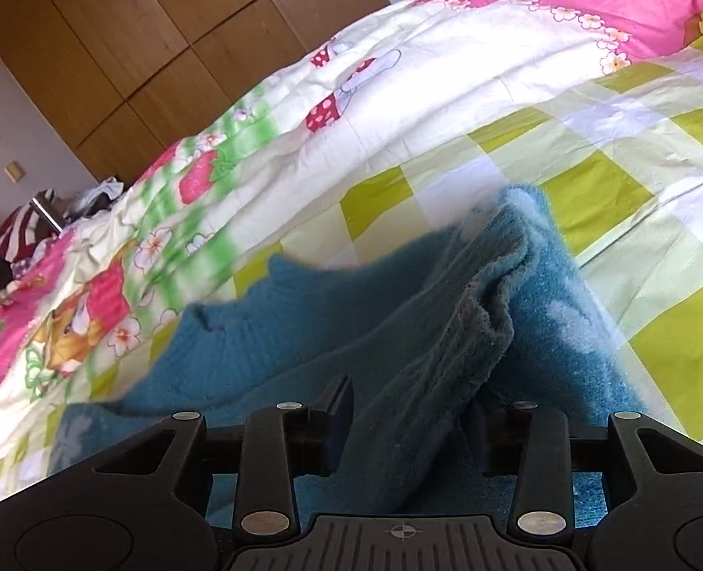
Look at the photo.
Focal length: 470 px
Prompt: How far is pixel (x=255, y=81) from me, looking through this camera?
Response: 6.3 feet

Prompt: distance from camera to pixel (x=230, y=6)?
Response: 5.6 feet

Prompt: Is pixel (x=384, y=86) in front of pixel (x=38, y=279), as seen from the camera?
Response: Yep

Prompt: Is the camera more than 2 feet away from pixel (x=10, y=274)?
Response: Yep

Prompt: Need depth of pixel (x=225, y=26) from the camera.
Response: 5.7 feet

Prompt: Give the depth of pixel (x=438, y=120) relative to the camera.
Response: 1.1 feet

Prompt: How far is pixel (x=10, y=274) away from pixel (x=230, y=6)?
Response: 4.4 feet

